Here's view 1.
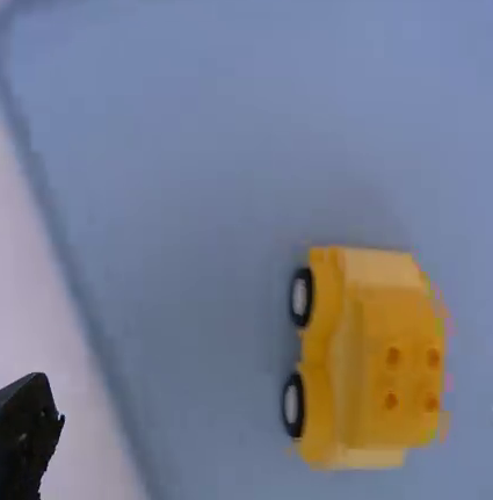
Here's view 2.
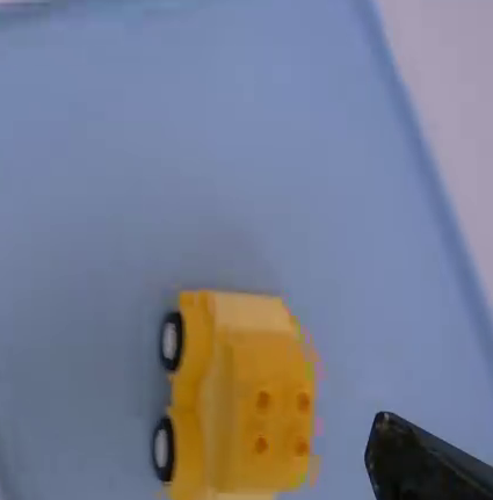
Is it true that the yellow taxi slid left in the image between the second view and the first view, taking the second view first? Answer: no
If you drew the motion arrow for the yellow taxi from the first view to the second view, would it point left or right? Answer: left
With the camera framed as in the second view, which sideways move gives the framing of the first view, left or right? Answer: left
